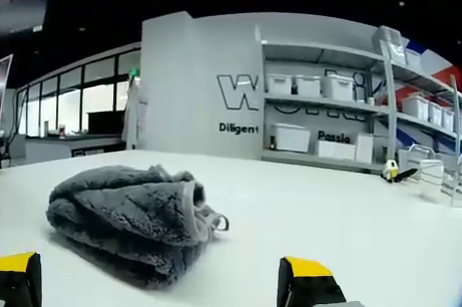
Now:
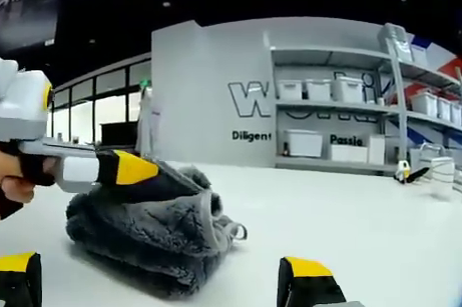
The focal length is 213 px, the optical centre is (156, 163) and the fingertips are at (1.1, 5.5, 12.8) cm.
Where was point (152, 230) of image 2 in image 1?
[133, 216]
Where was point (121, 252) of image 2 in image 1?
[100, 239]
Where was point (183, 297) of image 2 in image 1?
[161, 287]
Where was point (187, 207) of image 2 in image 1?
[168, 194]
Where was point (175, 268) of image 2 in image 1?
[153, 256]
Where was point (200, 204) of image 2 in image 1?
[183, 192]
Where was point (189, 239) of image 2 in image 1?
[170, 227]
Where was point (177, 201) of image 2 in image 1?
[159, 188]
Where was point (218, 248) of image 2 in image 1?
[199, 238]
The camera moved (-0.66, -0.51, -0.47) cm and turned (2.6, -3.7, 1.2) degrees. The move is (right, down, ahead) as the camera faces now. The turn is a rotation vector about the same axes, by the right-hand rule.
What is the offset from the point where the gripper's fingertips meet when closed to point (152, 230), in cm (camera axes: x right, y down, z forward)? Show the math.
Same point in image 1: (133, 216)
Lens distortion: small
With the camera's turn undone = (133, 216) rotated by (-2.6, 3.7, -1.2) degrees = (148, 226)
Parallax in x = 148 - 152 = -4 px, too small to triangulate
Estimated depth ~ 17.5 cm
Right of the camera ~ -0.3 cm
Down from the camera ~ 5.7 cm
From the fingertips = (right, down, depth) - fingertips = (-0.3, 5.7, 17.5) - (1.1, 5.5, 12.8) = (-1.4, 0.2, 4.7) cm
Would the fingertips close on that exact spot? no
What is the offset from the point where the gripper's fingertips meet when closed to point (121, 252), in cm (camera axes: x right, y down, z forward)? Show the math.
Same point in image 1: (100, 239)
Lens distortion: small
With the camera's turn undone = (100, 239) rotated by (-2.6, 3.7, -1.2) degrees = (115, 250)
Parallax in x = 115 - 121 = -6 px, too small to triangulate
Estimated depth ~ 19.7 cm
Right of the camera ~ -3.4 cm
Down from the camera ~ 8.9 cm
From the fingertips = (right, down, depth) - fingertips = (-3.4, 8.9, 19.7) - (1.1, 5.5, 12.8) = (-4.5, 3.4, 6.9) cm
Would the fingertips close on that exact spot? no
